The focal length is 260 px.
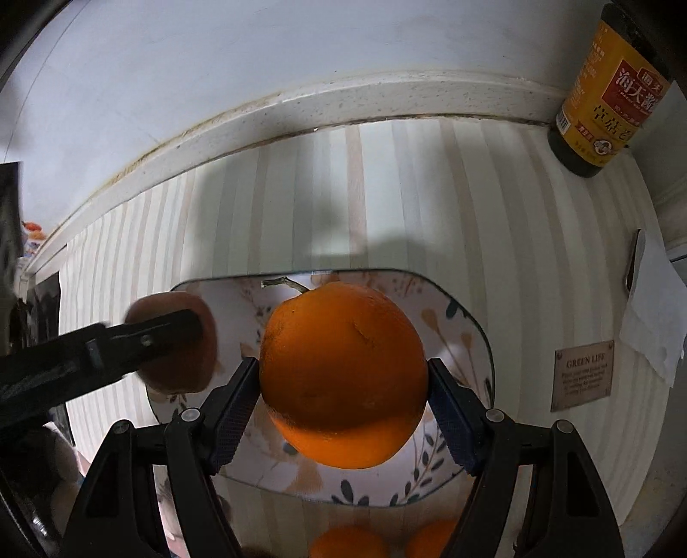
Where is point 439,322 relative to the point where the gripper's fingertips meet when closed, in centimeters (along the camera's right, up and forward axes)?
(5.7, 1.8, 2.2)

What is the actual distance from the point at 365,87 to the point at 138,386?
37.4 centimetres

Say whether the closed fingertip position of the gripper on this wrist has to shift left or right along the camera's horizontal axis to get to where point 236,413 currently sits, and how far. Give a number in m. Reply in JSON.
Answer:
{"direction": "left", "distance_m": 0.038}

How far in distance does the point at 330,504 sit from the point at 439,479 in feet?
0.321

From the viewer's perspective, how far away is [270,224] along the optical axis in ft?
0.677

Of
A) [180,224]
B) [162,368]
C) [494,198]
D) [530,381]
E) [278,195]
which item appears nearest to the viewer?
[162,368]

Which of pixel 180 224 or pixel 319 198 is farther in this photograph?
pixel 180 224

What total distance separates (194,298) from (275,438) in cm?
11.9

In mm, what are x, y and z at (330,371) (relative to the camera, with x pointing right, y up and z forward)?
(-4, -26, 85)

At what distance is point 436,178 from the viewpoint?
0.181 meters

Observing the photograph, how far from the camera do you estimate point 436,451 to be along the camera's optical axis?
5.63 inches

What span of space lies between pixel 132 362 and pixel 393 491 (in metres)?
0.170

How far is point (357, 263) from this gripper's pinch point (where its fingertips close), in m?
0.081

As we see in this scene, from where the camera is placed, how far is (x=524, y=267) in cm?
15.9

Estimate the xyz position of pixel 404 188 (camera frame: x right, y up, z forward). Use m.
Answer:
(0.047, 0.078, 0.185)

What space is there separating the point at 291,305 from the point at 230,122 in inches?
7.73

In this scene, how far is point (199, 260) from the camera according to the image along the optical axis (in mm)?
220

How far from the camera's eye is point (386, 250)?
18.3 cm

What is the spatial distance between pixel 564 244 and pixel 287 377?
21.4cm

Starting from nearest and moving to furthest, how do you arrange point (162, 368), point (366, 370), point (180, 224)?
1. point (366, 370)
2. point (162, 368)
3. point (180, 224)

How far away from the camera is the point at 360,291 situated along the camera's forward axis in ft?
0.333

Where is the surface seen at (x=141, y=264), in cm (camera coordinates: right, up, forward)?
(-23.3, 3.2, 24.3)

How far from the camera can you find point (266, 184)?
0.213 metres

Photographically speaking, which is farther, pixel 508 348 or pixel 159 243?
pixel 159 243

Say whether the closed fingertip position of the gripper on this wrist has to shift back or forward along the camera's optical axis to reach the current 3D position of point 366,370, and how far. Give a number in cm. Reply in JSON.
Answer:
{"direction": "back", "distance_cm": 4.4}

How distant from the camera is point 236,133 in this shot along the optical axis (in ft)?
0.668

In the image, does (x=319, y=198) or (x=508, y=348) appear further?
(x=319, y=198)
